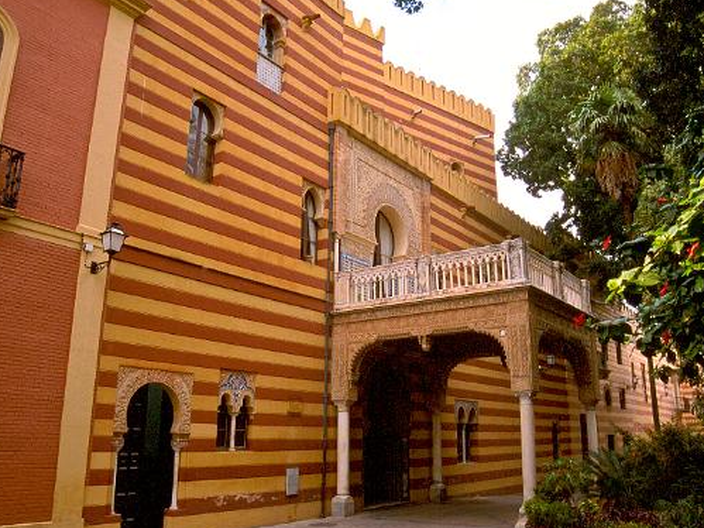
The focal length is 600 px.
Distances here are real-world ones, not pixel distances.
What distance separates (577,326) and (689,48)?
20.5 ft

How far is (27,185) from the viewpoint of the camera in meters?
9.08

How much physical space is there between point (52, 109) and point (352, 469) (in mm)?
9987

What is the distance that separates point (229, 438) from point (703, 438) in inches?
393

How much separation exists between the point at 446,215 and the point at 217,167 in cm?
896

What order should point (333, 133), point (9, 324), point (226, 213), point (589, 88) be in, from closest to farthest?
point (9, 324)
point (226, 213)
point (333, 133)
point (589, 88)

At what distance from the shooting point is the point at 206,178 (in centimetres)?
1248

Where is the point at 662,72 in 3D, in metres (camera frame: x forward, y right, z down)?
(12.69, 6.62, -4.08)

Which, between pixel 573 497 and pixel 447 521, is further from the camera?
pixel 447 521

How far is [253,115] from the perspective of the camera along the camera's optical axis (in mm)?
13382

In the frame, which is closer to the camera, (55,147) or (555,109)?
(55,147)

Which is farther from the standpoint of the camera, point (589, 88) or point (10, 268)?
point (589, 88)

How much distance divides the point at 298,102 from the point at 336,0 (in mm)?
4259

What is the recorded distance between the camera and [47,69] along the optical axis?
9615 millimetres

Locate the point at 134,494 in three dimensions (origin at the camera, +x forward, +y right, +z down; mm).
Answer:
(10241, -3690, 3915)

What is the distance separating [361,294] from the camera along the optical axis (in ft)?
46.5

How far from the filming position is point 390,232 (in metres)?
17.3

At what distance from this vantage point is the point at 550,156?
2251 centimetres

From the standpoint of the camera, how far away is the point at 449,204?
1949cm

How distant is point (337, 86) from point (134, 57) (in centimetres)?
640

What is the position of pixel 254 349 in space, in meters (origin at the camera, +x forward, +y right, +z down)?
(12.43, -2.02, 1.76)

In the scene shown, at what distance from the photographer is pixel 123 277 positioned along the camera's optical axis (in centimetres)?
1028

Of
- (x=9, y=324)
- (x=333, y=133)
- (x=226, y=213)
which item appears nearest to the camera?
(x=9, y=324)
